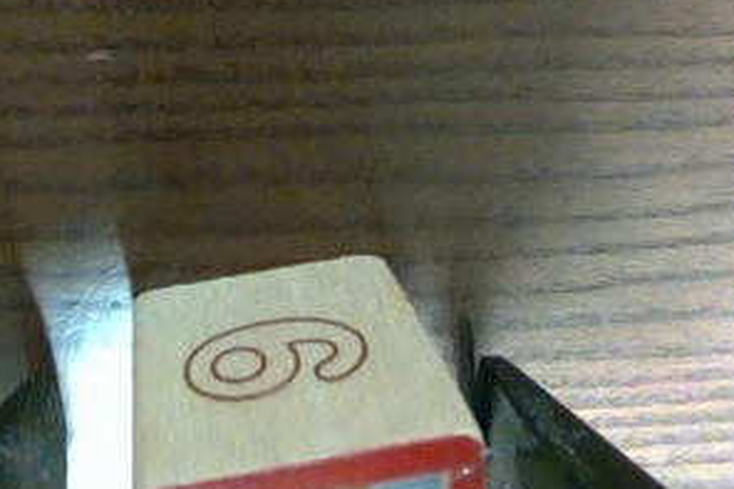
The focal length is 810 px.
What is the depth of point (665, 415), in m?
0.11
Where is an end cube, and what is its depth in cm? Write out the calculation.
Position in the image: (293, 366)
Endpoints: (135, 428), (479, 428)
Apparent size = 479 - 135 = 344 px
Actual size ~ 3.1 cm
Depth = focal length * actual size / apparent size = 810 * 3.1 / 344 = 7.3 cm
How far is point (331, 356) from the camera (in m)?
0.08
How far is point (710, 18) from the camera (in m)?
0.09
